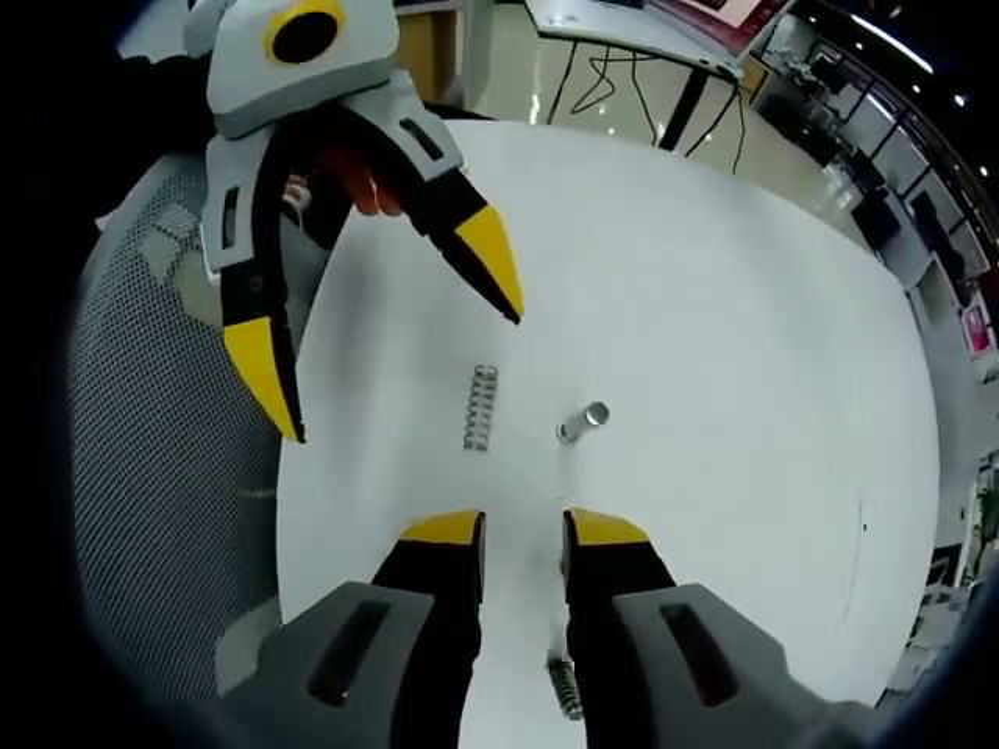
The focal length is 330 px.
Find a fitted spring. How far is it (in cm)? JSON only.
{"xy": [487, 375], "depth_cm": 21.1}
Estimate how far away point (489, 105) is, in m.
1.567
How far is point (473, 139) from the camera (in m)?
0.307
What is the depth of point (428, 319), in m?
0.227
